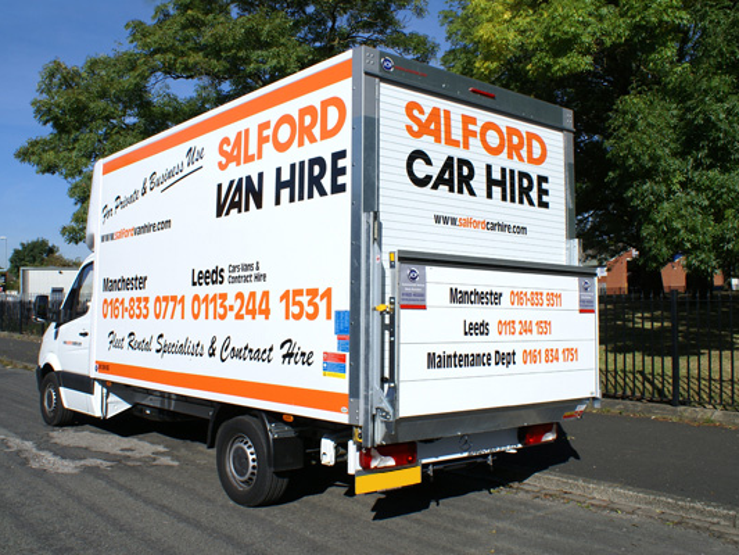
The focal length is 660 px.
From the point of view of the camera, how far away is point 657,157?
1063 centimetres

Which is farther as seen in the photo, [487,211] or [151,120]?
[151,120]

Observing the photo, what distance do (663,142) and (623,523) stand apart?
7328mm

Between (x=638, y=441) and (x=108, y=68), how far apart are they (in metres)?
16.8

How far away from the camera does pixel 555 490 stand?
20.1 ft

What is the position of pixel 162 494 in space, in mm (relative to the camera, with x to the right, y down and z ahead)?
(-1839, 1931, 5836)

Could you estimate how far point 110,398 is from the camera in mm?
7731

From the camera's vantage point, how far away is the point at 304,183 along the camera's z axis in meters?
5.01

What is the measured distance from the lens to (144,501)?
5.62 m

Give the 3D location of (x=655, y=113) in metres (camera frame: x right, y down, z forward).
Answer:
(4.73, -2.72, 11.22)

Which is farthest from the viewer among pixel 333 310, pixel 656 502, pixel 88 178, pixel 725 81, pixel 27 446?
pixel 88 178

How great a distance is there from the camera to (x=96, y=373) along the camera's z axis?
25.3 feet

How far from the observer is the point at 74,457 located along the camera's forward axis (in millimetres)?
7252

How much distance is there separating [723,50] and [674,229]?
3305mm

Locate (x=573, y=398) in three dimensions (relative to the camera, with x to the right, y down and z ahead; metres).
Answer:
(1.73, 1.03, 5.74)

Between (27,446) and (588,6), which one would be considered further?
(588,6)

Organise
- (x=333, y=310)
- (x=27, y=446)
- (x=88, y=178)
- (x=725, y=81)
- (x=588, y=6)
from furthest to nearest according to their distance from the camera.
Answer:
(x=88, y=178)
(x=588, y=6)
(x=725, y=81)
(x=27, y=446)
(x=333, y=310)

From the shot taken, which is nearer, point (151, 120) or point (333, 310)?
point (333, 310)

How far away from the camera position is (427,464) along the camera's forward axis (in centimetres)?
492

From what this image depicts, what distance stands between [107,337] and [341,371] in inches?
164

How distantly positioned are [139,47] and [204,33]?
7.27ft

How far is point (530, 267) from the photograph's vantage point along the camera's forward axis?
5.38 meters

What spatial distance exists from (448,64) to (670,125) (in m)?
8.82
